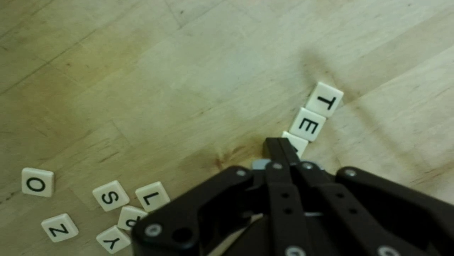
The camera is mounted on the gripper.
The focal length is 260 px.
Is the strip of image to the left of the tile near (60, 228) narrower than the strip to its right?
1) no 2) yes
2) yes
If the camera swivels sideways, in which direction, right or left, does the block near (111, 196) get centred before it is lost?
1) left 2) right
1) left
To keep the block near (111, 196) in the shot while discarding one half, right or left, which half goes?
1) right 2) left
1) right
Which direction of camera yaw, left or right, would bring the tile near (60, 228) closer to the middle of the image?
1) right 2) left
2) left
